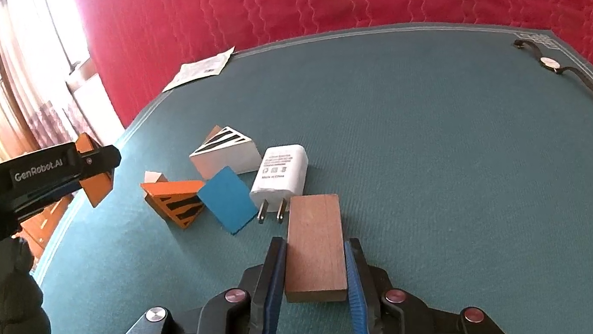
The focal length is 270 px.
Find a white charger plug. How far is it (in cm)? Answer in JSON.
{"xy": [280, 180], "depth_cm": 16.2}
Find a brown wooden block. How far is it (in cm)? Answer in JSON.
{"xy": [316, 265], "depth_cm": 11.1}
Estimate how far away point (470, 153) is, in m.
0.166
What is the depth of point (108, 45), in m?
0.542
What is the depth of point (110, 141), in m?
1.408
